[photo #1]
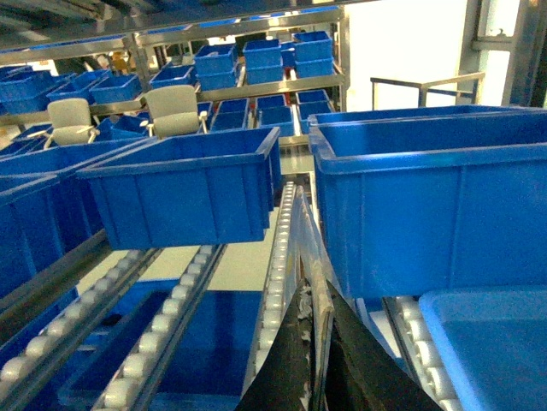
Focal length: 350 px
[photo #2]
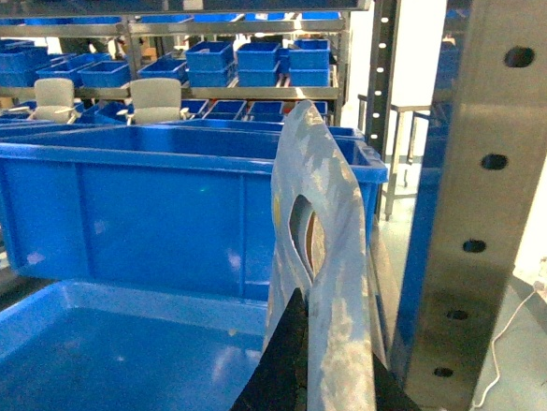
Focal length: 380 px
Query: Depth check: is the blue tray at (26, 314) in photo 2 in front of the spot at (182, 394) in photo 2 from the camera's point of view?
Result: no
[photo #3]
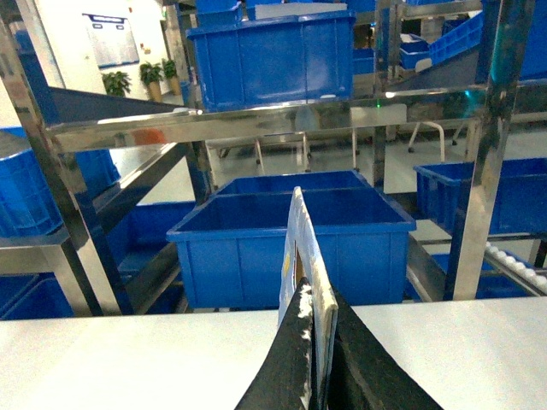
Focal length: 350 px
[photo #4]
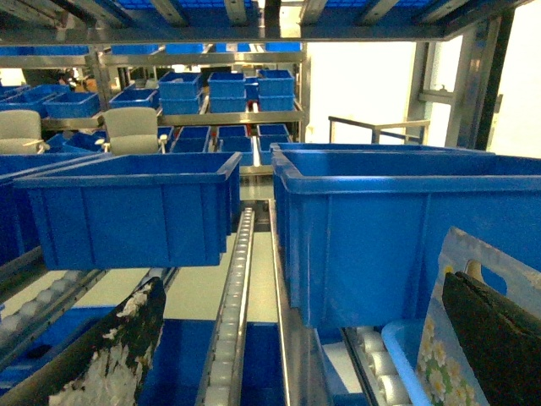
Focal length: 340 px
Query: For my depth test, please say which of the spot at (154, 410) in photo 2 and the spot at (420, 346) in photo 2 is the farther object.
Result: spot at (154, 410) in photo 2
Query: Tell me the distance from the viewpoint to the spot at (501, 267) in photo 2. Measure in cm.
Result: 20.8
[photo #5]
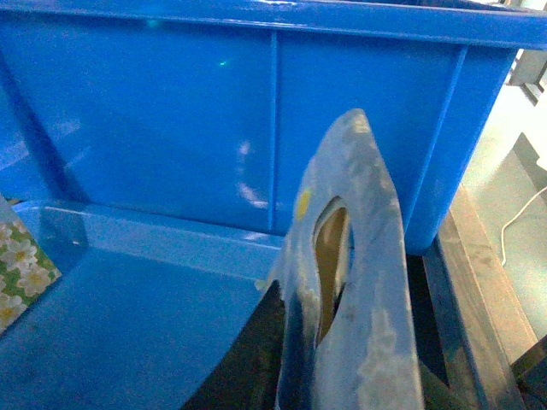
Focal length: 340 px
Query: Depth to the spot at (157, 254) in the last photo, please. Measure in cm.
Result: 28.3
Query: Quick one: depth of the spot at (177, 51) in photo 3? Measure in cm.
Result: 108.5
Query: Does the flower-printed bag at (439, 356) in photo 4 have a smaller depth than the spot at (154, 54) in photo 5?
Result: no
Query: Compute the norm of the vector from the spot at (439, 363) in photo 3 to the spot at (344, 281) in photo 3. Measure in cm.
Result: 22.7
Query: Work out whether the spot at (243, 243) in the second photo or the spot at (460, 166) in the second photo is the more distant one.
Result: spot at (243, 243) in the second photo
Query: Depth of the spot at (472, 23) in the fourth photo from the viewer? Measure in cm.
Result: 76.3
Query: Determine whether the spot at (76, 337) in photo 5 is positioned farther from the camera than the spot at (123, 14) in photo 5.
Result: yes
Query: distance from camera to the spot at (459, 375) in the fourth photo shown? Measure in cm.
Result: 25.7
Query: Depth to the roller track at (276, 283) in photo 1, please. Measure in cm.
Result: 51.8
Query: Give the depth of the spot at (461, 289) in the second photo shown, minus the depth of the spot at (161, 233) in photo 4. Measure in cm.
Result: -37.4
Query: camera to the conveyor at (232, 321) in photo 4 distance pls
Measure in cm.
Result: 45.2
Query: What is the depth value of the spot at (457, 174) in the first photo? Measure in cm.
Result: 34.9
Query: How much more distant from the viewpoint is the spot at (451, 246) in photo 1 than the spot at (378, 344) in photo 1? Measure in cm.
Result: 31.0
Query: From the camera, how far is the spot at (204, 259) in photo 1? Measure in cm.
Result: 62.6
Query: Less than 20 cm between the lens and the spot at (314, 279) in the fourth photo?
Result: no
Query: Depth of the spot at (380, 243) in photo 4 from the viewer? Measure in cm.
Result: 35.4
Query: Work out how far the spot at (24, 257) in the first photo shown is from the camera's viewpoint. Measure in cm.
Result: 56.1
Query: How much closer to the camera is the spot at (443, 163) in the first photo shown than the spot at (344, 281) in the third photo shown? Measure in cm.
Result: 34.1
